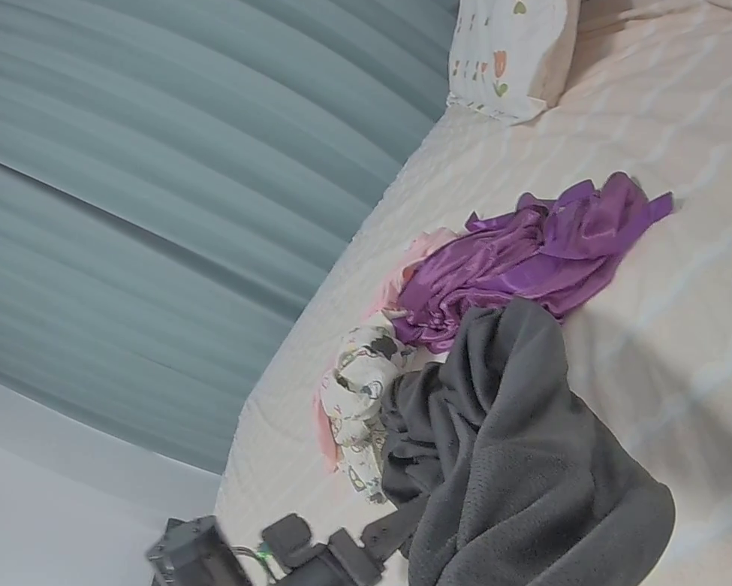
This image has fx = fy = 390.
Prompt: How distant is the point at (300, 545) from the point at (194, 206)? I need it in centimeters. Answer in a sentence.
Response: The distance is about 172 centimetres.

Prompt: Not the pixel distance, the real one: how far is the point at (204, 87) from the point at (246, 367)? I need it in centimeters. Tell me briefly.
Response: 145 centimetres or so.

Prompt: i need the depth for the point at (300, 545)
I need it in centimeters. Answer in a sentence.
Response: Its depth is about 26 centimetres.

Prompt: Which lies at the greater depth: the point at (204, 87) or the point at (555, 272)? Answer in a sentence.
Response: My answer is the point at (204, 87).

